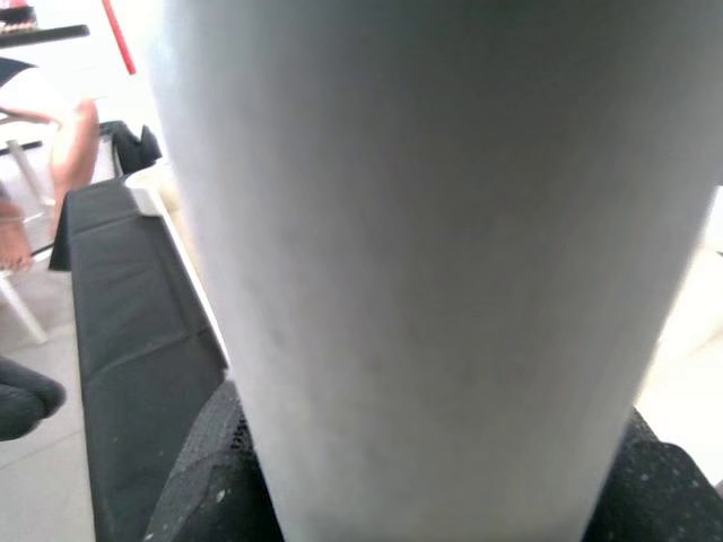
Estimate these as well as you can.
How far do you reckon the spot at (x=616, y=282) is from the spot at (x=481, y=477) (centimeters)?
About 2.9 cm
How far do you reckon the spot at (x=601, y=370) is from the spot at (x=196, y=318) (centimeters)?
About 35.5 cm
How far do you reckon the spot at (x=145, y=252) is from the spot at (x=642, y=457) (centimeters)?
About 47.3 cm
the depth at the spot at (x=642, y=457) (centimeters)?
About 6.3 cm
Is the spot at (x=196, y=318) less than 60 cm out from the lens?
Yes
